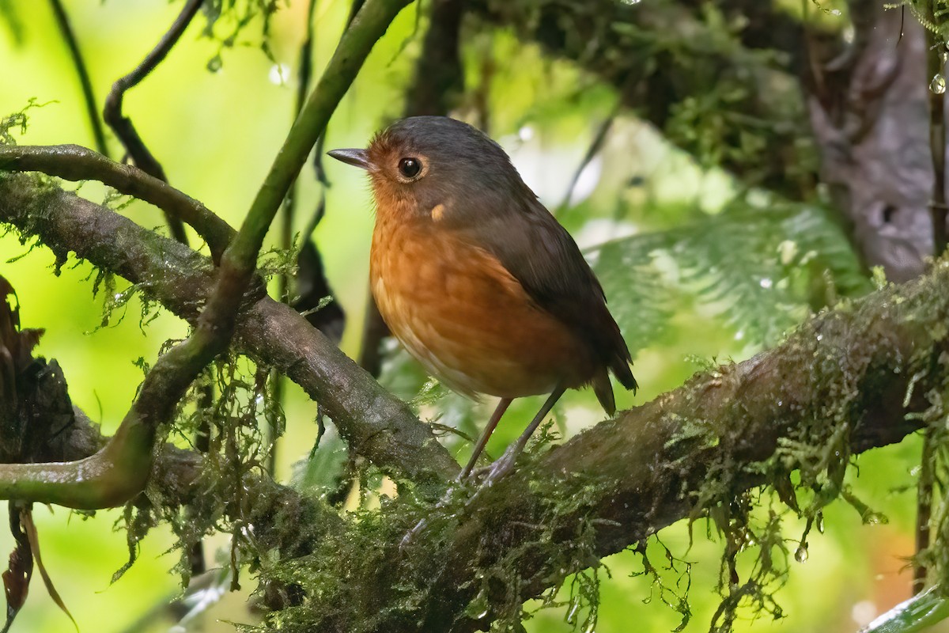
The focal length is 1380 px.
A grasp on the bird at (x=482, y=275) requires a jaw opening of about 6 cm.
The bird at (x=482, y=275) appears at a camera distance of 42 cm.
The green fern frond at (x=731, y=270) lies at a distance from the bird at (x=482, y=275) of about 17 cm.
